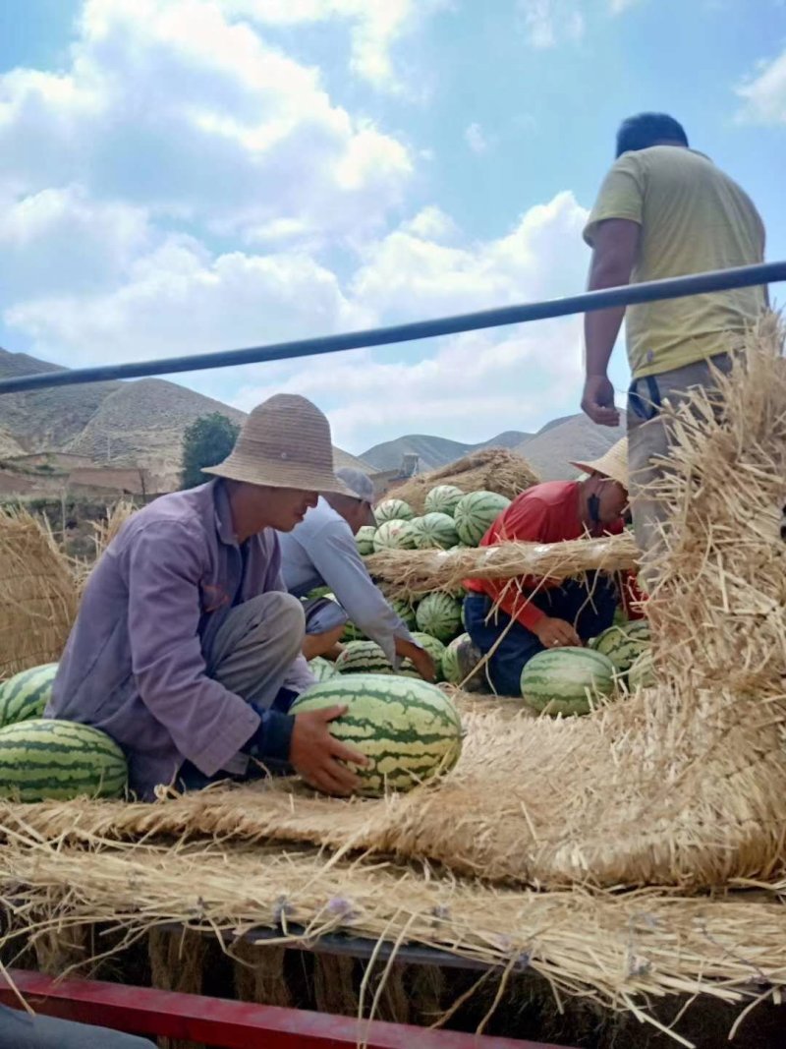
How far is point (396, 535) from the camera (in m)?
7.398
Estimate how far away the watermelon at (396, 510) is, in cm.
851.6
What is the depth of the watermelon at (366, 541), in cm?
755.1
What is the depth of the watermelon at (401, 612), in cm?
619.5
